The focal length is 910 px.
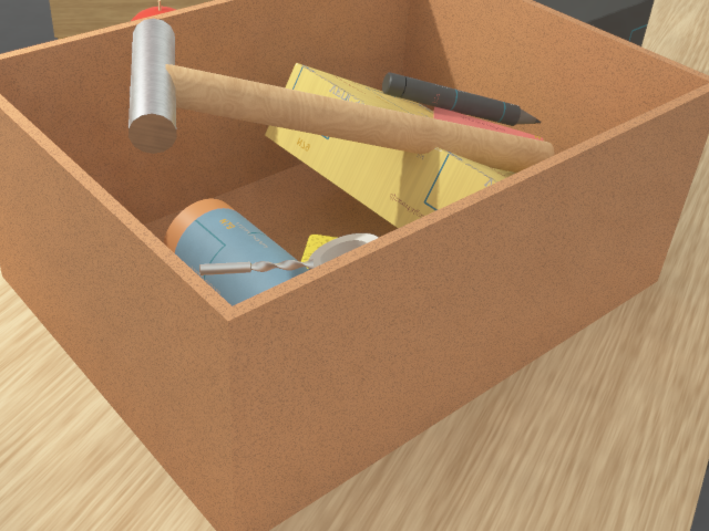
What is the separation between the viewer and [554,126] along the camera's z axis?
0.728m

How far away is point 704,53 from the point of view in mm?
1063

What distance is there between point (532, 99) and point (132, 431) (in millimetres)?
407

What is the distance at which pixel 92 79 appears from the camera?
627mm

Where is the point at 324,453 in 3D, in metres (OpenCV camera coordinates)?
(-0.017, 0.105, 0.507)

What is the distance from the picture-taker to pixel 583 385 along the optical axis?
0.619 meters

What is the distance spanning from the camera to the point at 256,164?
0.776 metres

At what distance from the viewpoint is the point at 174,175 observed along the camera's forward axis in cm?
72.1

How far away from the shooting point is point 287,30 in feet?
2.372

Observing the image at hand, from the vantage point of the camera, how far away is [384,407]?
52.7cm

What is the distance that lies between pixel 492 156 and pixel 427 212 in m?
0.060

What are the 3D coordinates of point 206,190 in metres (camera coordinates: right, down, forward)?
(-0.123, -0.062, 0.753)

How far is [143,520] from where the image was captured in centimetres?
51.0

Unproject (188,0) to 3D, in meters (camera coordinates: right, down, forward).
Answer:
(-0.442, -0.709, 2.419)

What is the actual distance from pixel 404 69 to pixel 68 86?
0.332 meters

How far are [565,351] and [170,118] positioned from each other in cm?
32.1

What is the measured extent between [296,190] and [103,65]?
0.687 feet
